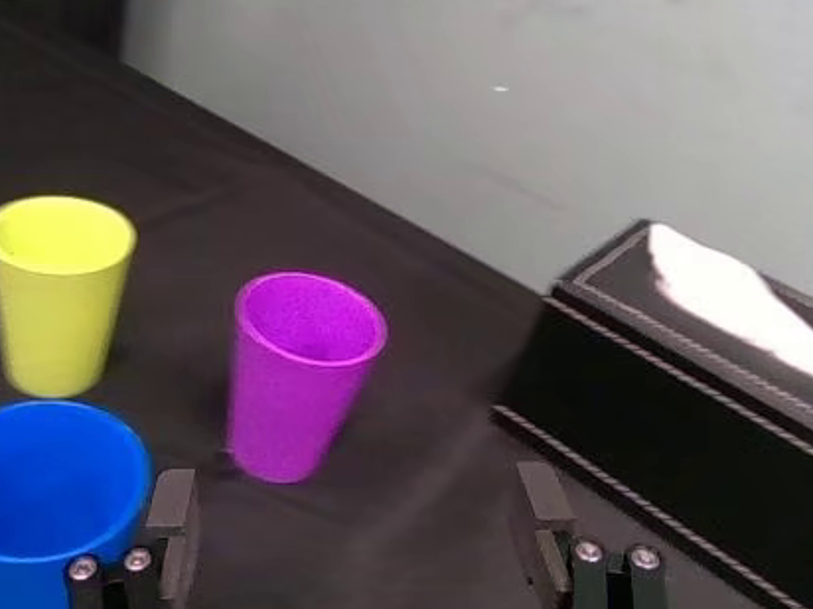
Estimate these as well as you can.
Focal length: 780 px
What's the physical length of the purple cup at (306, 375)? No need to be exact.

96 millimetres.

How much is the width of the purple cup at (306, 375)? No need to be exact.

57 millimetres.

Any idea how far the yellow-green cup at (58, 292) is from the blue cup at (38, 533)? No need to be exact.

97 millimetres.

